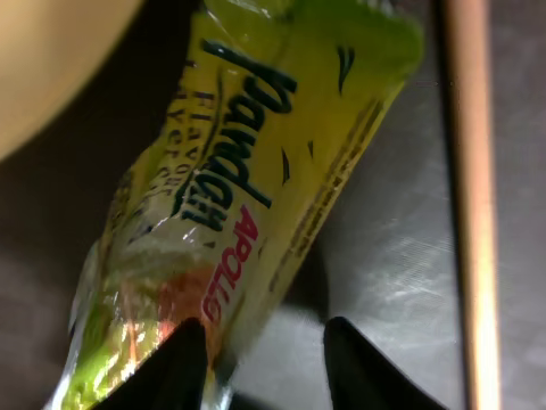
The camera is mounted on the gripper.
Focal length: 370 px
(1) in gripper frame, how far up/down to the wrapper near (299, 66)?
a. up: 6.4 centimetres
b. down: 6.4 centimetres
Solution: a. up: 6.4 centimetres
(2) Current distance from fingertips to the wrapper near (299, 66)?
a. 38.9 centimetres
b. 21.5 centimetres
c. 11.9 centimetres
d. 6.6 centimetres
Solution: d. 6.6 centimetres
